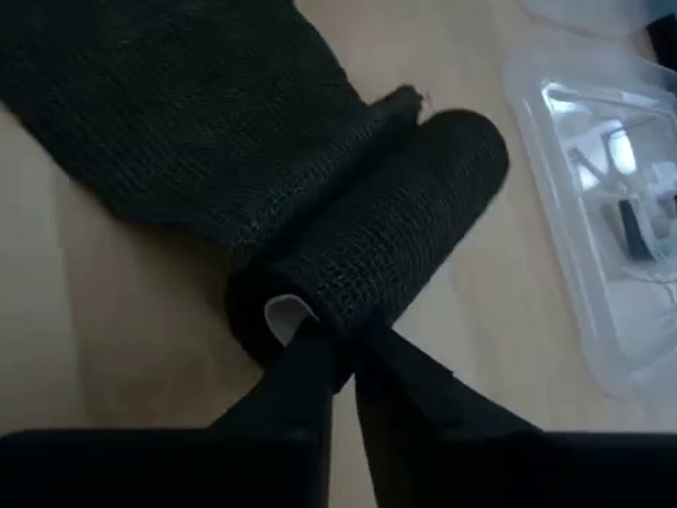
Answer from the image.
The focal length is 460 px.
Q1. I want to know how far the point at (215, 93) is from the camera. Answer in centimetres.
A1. 13

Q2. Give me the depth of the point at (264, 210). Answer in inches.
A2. 4

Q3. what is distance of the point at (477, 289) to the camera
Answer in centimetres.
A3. 18

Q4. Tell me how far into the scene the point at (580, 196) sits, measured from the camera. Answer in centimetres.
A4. 25

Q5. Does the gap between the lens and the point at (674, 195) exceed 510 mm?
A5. Nope

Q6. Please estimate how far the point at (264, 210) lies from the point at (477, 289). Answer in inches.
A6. 4

